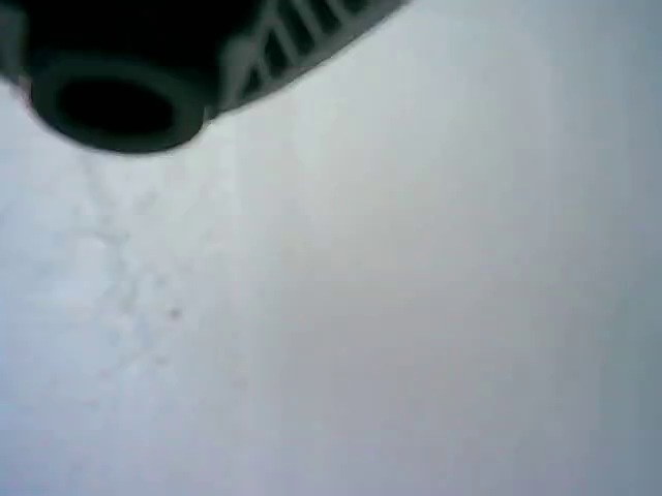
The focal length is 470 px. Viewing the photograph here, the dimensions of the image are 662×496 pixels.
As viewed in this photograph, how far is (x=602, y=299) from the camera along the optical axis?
234 mm

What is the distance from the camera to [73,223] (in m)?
0.224

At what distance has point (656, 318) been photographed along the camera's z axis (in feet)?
0.771

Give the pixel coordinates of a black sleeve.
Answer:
[114,103]

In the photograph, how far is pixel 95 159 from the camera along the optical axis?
0.740 ft
